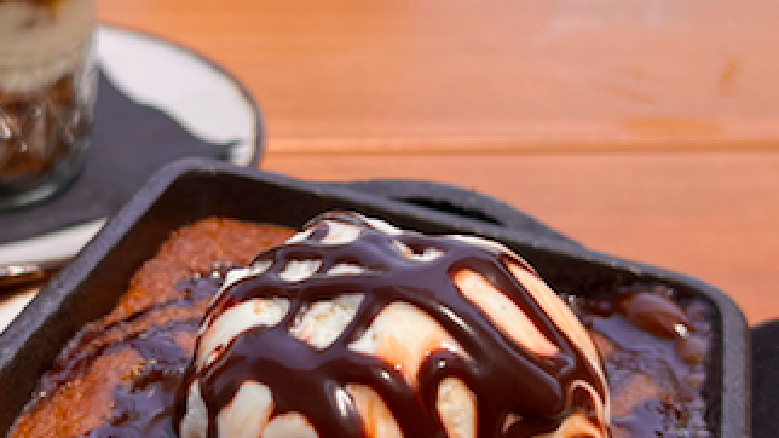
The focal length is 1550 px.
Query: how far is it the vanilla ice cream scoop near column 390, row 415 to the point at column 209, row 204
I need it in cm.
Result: 8.6 cm.
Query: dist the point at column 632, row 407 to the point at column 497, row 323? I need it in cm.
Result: 4.2 cm.
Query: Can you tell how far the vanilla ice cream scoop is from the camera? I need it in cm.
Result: 24.6 cm.
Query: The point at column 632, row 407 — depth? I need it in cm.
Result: 28.0 cm.
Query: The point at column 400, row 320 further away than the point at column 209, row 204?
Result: Nope.
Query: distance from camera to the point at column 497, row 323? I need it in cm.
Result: 25.4 cm.
